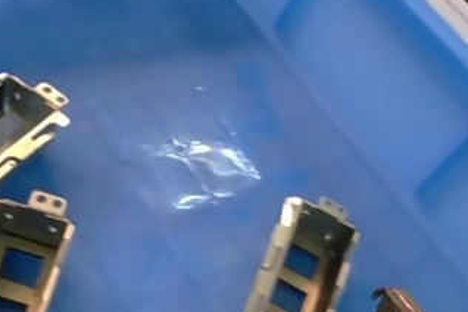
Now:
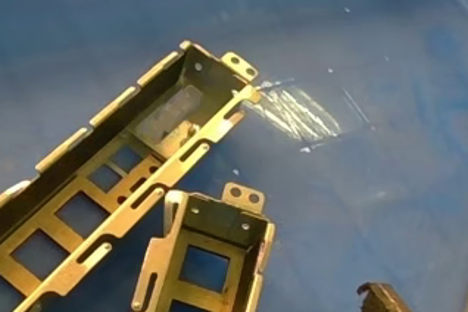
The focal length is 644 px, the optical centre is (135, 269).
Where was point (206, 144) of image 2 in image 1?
[13, 161]
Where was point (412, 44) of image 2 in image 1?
[222, 76]
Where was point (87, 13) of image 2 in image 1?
out of view
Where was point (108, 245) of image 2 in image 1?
out of view
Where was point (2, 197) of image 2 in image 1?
out of view
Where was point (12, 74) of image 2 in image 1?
out of view
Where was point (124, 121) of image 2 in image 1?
out of view
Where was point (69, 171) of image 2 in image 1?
out of view
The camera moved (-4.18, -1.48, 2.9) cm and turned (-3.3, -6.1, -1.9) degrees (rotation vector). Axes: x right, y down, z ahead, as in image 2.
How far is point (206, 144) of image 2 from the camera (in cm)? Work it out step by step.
In image 1: (13, 161)
Lens distortion: small
Corrected for the turn = (13, 161) rotated by (3.3, 6.1, 1.9) degrees = (86, 121)
Parallax in x = 86 - 206 = -120 px
Pixels from centre = 86 - 135 = -49 px
Depth = (focal length · move right - pixels from centre · move ahead) / parallax = (644 · (-4.18) - (-49) · 2.9) / (-120) = (-2691.92 - (-142.1)) / (-120) = -2549.82 / (-120) = 21.2 cm
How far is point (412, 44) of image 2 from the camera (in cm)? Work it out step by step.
In image 1: (222, 76)
Lens distortion: small
Corrected for the turn = (222, 76) rotated by (3.3, 6.1, 1.9) degrees = (303, 35)
Parallax in x = 303 - 412 = -109 px
Pixels from centre = 303 - 135 = 168 px
Depth = (focal length · move right - pixels from centre · move ahead) / parallax = (644 · (-4.18) - 168 · 2.9) / (-109) = (-2691.92 - 487.2) / (-109) = -3179.12 / (-109) = 29.2 cm
